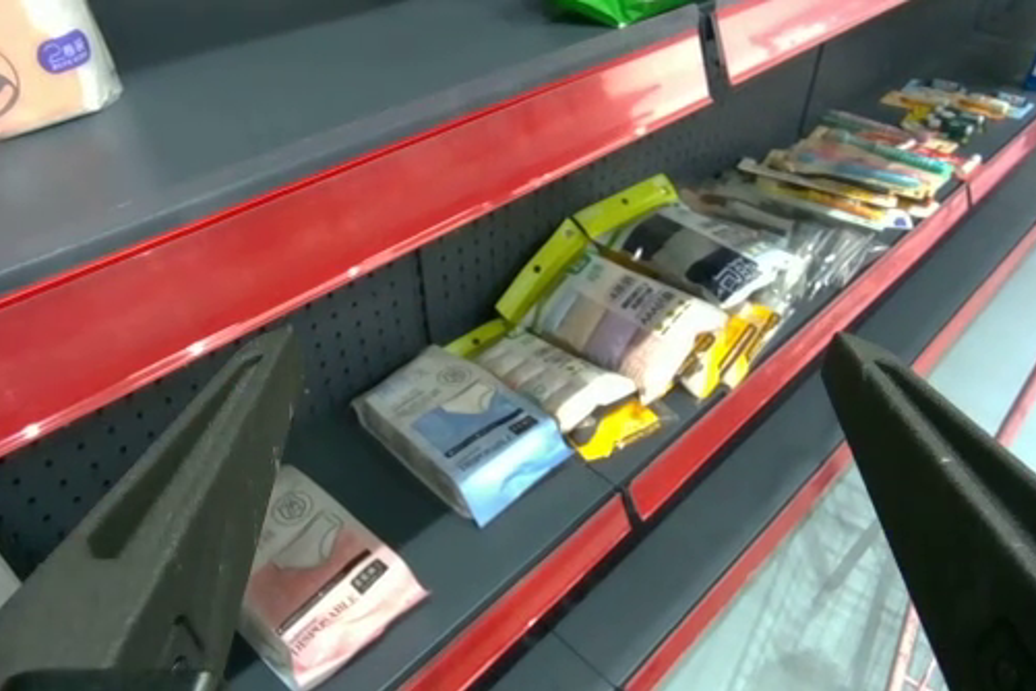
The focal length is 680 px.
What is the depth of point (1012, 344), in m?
1.54
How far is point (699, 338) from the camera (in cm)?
70.9
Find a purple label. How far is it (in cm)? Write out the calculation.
Location: (65, 52)
Edge pixels: (40, 62), (89, 43)
Span in the image = √((89 - 40)² + (62 - 43)²) = 53 px
Physical span ≈ 1.9 cm
Depth = focal length × physical span / span in the image = 680 × 1.9 / 53 = 24.4 cm
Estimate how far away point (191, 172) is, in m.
0.23
